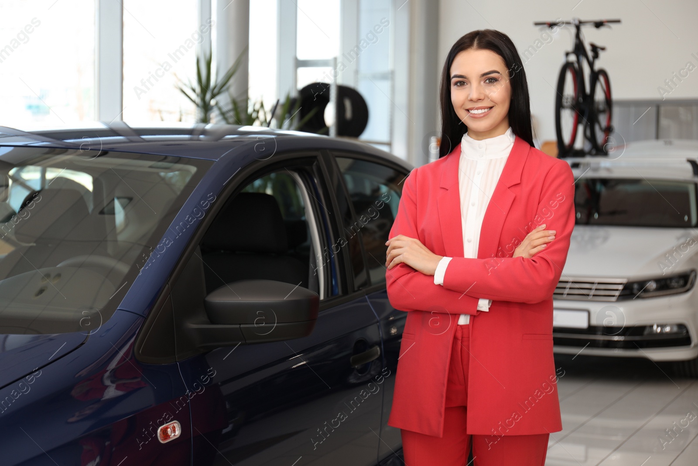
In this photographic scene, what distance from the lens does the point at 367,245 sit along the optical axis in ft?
6.81

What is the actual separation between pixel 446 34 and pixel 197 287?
11.0 meters

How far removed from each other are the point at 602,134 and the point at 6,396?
23.5 ft

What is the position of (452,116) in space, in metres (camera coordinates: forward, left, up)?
(1.60, -0.23, 0.26)

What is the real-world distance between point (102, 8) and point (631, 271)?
4663mm

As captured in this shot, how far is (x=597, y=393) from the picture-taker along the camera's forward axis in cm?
409

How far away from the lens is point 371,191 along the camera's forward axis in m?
2.28

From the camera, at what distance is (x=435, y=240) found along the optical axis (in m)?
1.54

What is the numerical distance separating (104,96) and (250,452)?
542cm

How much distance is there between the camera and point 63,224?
1524 millimetres

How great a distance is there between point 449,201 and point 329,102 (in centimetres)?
522

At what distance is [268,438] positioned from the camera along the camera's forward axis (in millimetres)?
1443

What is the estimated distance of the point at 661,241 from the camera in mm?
4375

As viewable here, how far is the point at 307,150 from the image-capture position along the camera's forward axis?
1.87m

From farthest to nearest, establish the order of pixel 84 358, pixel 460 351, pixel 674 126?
pixel 674 126, pixel 460 351, pixel 84 358

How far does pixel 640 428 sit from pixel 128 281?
9.70 ft

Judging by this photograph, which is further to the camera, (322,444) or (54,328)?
(322,444)

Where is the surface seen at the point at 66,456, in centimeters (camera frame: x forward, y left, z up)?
(109, 43, -34)

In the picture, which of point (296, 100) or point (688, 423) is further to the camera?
point (296, 100)

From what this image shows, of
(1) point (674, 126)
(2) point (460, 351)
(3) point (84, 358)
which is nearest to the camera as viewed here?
(3) point (84, 358)

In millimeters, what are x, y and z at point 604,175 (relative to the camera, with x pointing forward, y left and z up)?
(5156, -1819, 410)

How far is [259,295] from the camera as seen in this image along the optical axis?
133 cm

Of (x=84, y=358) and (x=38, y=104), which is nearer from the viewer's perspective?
(x=84, y=358)
